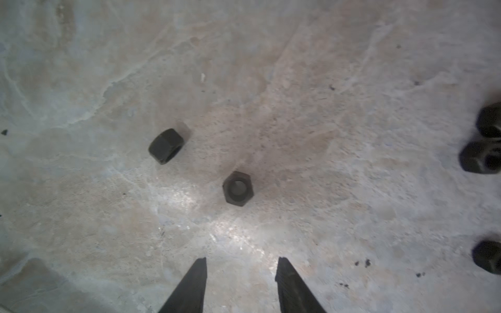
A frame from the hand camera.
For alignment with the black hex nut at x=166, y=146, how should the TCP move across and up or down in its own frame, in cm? left 4.7, up 4.9
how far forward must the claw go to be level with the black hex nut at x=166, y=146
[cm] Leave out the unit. 4.3
